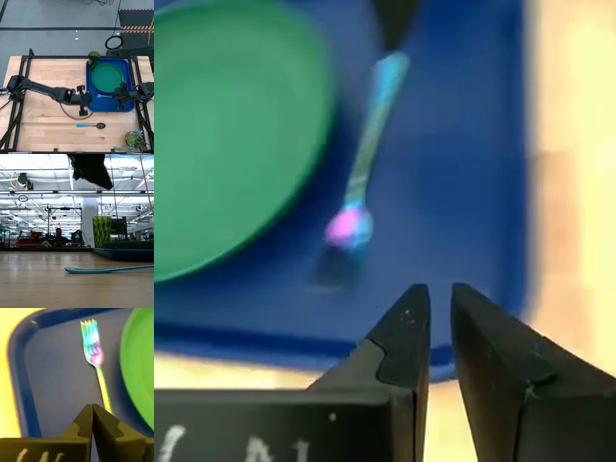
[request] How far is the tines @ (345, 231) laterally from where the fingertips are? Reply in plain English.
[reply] It comes to 4.9cm to the left.
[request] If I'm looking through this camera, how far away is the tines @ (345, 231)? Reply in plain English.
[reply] Depth: 29.1cm.
